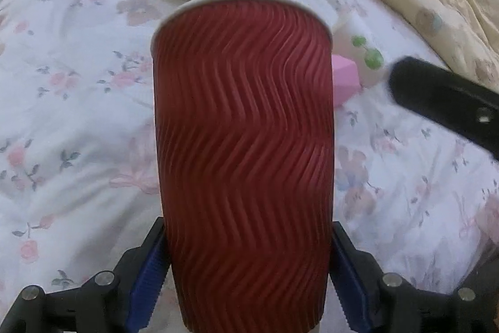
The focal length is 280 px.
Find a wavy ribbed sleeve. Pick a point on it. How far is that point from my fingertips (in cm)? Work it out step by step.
Where the fingertips would meet: pixel (247, 227), depth ≈ 13.1 cm
Wavy ribbed sleeve: pixel (243, 162), depth ≈ 8.0 cm
Forward = object depth - fingertip depth = 8.0 - 13.1 = -5.1 cm
Right of the fingertips ≈ -0.1 cm
Down from the fingertips ≈ -3.3 cm
Straight-line distance = √(forward² + right² + down²) = √((-5.1)² + (-0.1)² + (-3.3)²) = 6.1 cm
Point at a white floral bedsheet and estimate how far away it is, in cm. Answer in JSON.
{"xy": [67, 145], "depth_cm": 19.7}
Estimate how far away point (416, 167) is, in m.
0.283
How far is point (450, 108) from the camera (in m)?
0.068
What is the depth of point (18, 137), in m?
0.181
